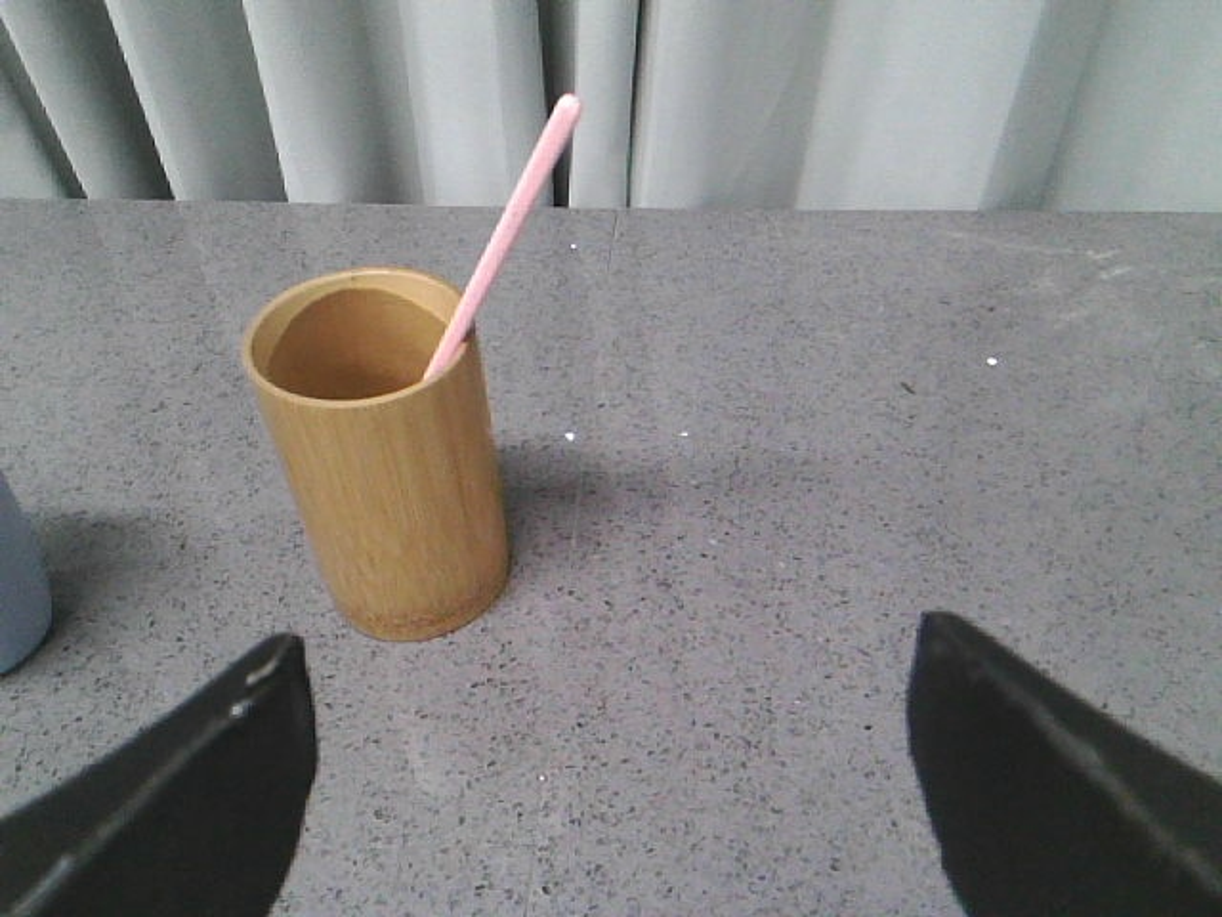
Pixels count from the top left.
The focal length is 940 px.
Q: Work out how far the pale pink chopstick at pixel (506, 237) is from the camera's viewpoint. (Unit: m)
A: 0.293 meters
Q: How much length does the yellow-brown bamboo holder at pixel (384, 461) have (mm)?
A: 146 millimeters
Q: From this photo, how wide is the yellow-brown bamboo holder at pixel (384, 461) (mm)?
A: 73 millimeters
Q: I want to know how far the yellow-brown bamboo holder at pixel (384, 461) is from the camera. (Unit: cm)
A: 31.2 centimeters
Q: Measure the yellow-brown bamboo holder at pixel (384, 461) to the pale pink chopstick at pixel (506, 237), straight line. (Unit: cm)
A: 8.4 centimeters
